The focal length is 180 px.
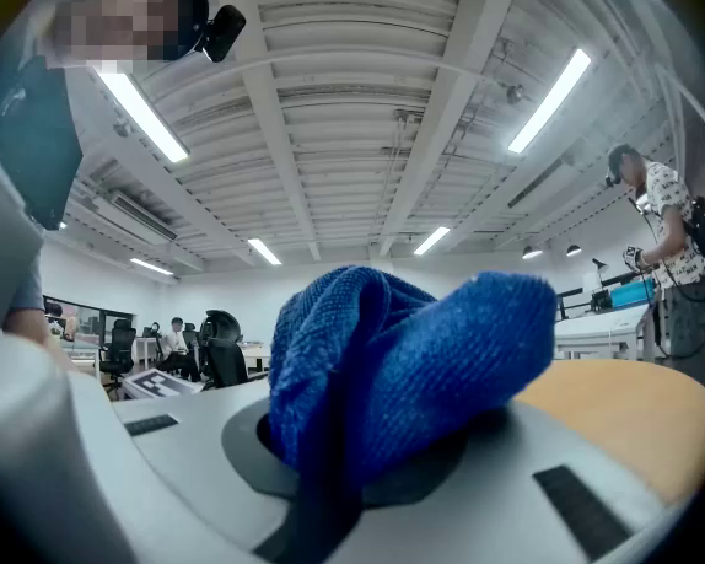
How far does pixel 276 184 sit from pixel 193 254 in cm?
298.6

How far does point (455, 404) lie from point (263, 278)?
13.682ft

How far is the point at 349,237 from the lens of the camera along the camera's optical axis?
357.8 cm

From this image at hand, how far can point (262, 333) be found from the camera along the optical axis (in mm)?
3584

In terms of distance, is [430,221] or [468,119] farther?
[430,221]

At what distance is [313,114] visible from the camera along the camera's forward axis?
1.309 meters

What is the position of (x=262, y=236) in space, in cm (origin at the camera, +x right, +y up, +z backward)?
(-177.8, 88.3, -336.7)

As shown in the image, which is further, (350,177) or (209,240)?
(209,240)

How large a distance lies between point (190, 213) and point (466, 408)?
3.295 metres

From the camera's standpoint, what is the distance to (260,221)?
2.899 metres

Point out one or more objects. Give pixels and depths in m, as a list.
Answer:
- cloth [412,353]: 0.078 m

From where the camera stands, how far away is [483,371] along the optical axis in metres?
0.065

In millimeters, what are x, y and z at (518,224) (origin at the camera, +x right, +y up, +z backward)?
(3441, 1141, -2977)

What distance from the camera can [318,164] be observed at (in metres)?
1.897

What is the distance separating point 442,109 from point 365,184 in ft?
4.441

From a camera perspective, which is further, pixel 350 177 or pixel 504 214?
pixel 504 214

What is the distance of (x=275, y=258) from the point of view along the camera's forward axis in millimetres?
3182

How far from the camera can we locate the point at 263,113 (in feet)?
3.512
